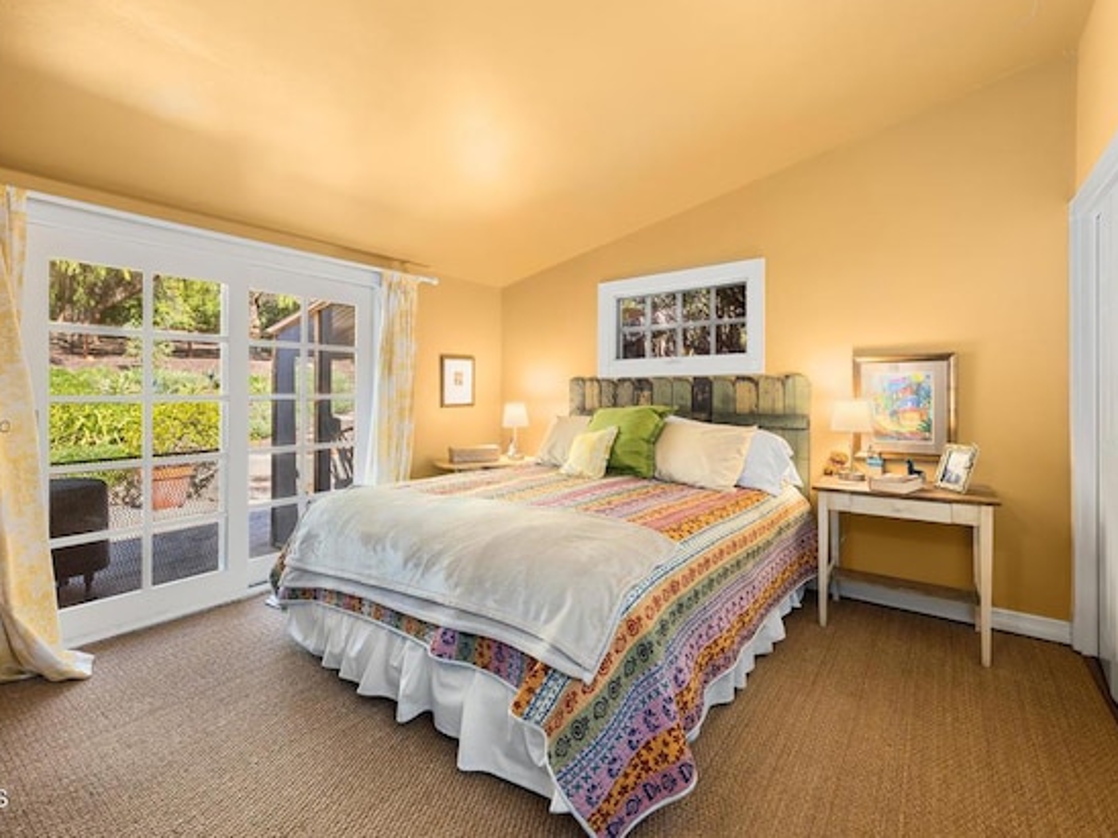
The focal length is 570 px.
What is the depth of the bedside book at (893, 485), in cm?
274.6
